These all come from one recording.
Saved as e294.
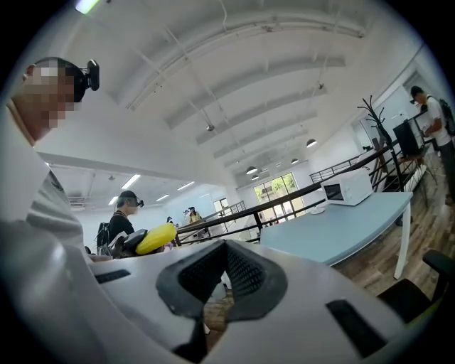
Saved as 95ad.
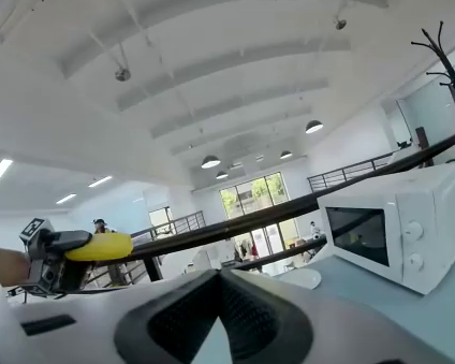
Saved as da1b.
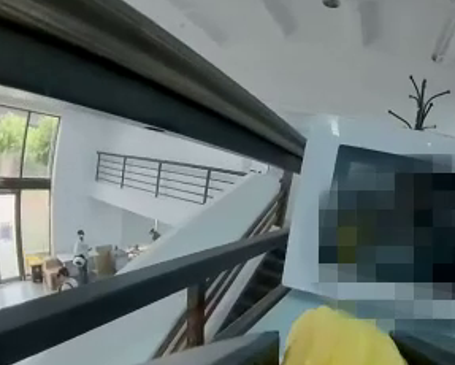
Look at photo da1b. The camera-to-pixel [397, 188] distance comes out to 25 cm.
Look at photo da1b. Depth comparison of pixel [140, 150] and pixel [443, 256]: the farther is pixel [140, 150].
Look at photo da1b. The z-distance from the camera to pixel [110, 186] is 668 cm.
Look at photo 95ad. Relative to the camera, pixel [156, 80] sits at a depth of 269 cm.
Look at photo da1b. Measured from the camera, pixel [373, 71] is 337 cm away.
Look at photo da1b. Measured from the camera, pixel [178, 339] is 211 cm away.
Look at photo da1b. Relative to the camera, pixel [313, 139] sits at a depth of 30 cm.
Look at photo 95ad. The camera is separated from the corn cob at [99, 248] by 23 cm.
